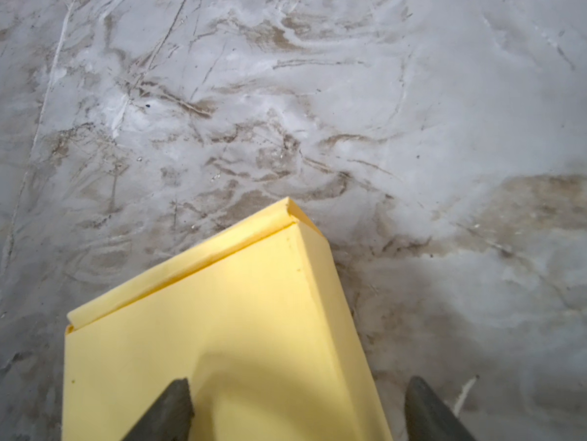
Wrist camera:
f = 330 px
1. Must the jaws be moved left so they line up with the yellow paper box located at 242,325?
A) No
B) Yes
B) Yes
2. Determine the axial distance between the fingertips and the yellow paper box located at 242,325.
0.013 metres
